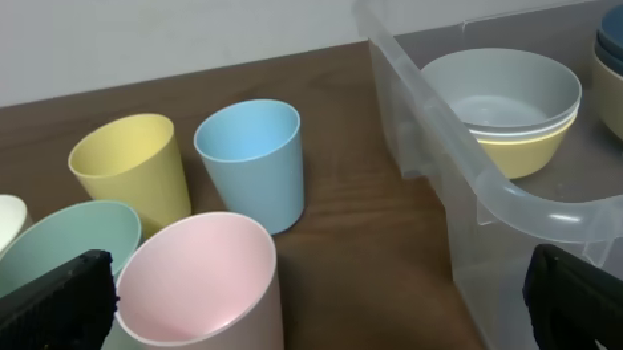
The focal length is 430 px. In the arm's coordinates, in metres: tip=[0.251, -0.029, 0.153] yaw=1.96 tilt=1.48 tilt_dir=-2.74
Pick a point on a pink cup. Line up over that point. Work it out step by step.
Pink cup: at (203, 281)
Going straight down, the gripper lands: below the image
Offset right in the image ≈ -0.075 m
Offset up in the image ≈ 0.097 m
Image right, in the arm's axes = (cos(yaw), sin(yaw)) = (cos(1.96), sin(1.96)) = (-0.379, 0.925)
Image up, in the arm's axes = (-sin(yaw), cos(yaw)) = (-0.925, -0.379)
Move = offset right × image right + offset up × image up = -0.075 × (-0.379, 0.925) + 0.097 × (-0.925, -0.379) = (-0.061, -0.106) m
New position = tip + move = (0.251, -0.029) + (-0.061, -0.106) = (0.190, -0.135) m
Length of the move = √((-0.061)² + (-0.106)²) = 0.122 m
Lined up before the move (within 0.02 m)? 0.122 ≥ 0.02, so no
